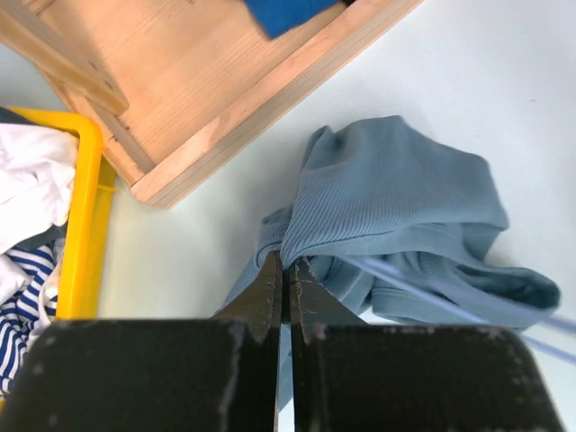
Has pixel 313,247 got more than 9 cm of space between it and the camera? Yep.
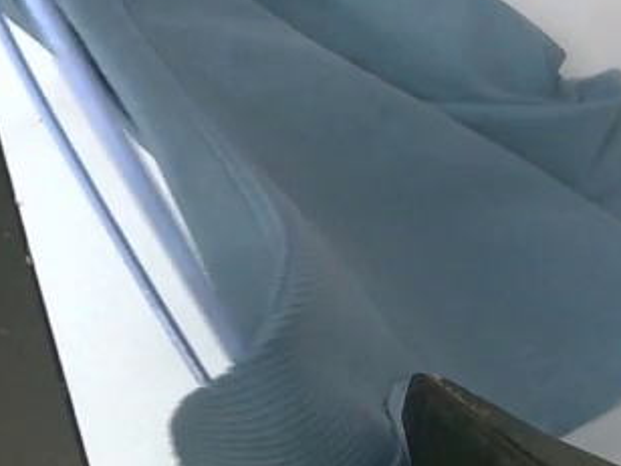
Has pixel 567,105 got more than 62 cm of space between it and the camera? Nope.
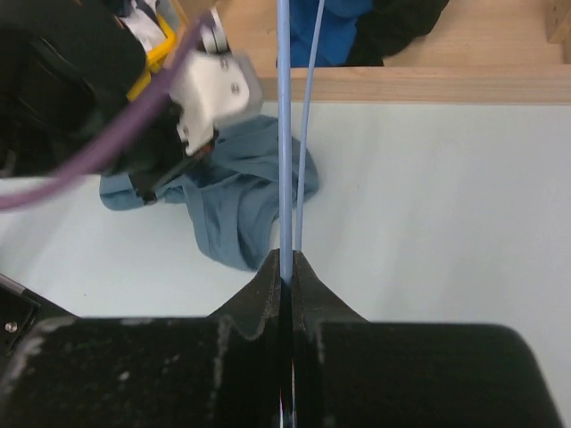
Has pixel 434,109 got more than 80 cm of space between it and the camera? Nope.
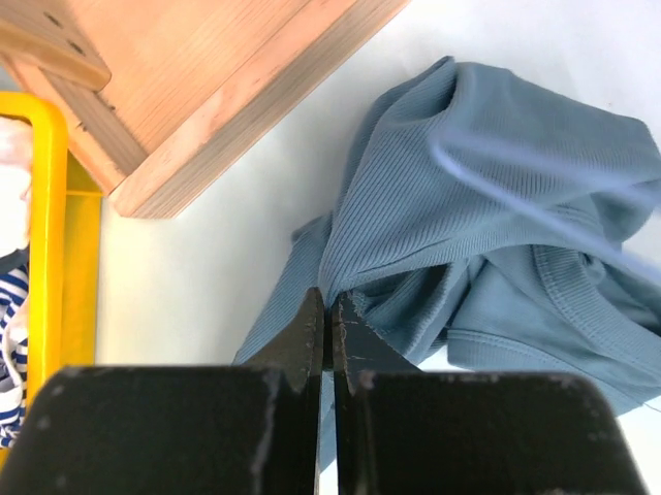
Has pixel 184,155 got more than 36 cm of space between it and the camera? Nope.
